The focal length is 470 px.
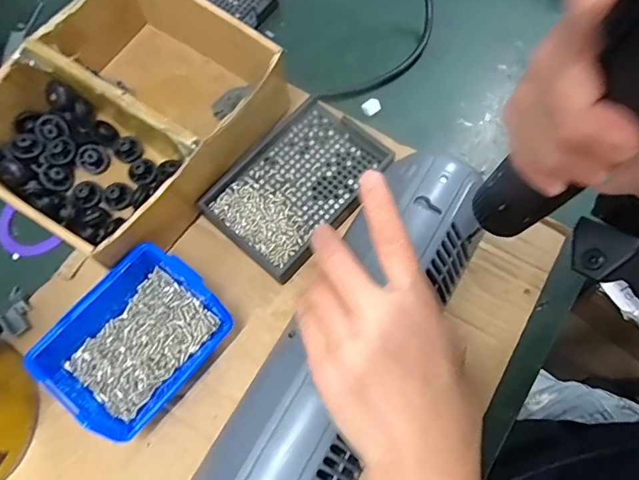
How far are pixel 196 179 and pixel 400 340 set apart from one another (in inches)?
8.23

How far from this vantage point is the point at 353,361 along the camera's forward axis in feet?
0.749

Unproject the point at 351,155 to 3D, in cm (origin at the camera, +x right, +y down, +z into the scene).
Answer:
(2.6, -6.8, 38.7)

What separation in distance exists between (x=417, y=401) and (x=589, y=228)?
0.132 m

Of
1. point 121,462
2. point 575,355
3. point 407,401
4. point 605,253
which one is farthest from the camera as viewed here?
point 575,355

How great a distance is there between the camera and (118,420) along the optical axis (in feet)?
1.011

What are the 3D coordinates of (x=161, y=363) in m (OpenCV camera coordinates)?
(-0.110, 0.086, 0.328)

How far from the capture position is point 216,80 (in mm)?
424

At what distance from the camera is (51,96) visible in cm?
39.4

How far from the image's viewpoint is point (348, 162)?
1.264 feet

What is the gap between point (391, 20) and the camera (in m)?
0.469

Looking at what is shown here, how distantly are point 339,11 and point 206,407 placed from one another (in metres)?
0.387

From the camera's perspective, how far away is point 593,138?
165 millimetres

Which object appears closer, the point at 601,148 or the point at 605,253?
the point at 601,148

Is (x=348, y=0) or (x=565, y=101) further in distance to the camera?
(x=348, y=0)

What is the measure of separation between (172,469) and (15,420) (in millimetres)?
106

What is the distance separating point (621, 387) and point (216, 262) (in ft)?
1.774

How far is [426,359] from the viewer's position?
0.732 feet

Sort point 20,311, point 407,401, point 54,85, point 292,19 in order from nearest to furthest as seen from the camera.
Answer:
1. point 407,401
2. point 20,311
3. point 54,85
4. point 292,19

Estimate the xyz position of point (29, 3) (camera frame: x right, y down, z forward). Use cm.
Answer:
(-28.6, -23.4, 47.8)

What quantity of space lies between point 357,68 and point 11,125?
30.3 cm

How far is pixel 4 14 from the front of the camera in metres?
0.468

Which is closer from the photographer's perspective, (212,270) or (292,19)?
(212,270)
